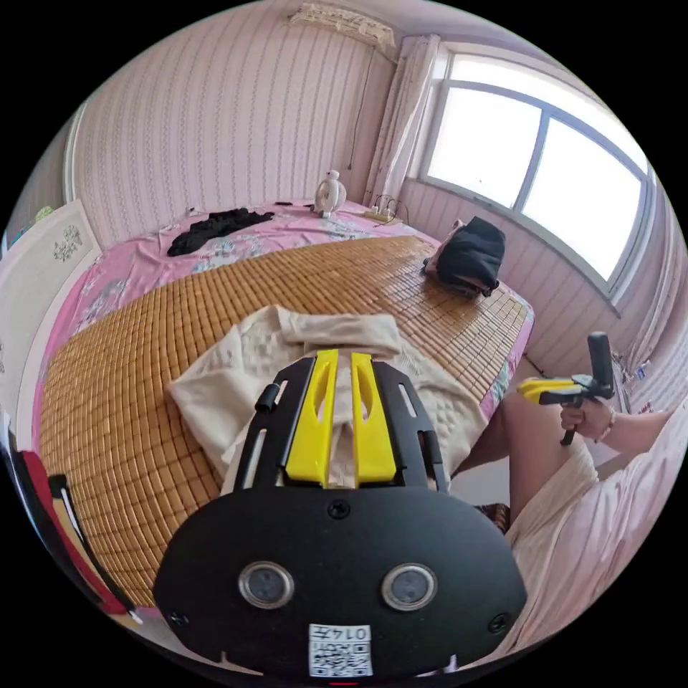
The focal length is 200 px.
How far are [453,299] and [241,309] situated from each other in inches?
29.20

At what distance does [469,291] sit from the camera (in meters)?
0.707

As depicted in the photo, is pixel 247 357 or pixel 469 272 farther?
pixel 469 272

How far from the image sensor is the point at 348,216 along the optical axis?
4.252 feet

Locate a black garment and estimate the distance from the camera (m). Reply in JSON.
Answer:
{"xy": [214, 226], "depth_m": 0.838}

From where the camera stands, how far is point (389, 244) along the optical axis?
3.306 feet

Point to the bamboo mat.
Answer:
[144,345]

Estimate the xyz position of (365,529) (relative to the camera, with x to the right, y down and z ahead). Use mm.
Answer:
(5, 47, 41)

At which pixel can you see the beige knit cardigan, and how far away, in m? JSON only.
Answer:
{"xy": [214, 386], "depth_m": 0.286}

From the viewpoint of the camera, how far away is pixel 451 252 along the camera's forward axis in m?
0.643

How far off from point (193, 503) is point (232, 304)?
1.600ft

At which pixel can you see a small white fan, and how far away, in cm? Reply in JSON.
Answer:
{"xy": [330, 193], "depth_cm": 108.1}

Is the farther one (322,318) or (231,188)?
(231,188)

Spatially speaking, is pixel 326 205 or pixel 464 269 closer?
pixel 464 269

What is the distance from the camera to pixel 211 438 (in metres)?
0.259

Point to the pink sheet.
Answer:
(129, 265)

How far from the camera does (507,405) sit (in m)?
0.426

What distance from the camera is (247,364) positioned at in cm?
37.4

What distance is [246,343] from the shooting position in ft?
1.346

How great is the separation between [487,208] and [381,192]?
108.2 cm

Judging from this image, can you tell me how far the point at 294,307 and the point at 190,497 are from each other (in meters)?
0.492

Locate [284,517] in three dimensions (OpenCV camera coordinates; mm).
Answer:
(-17, 46, 43)
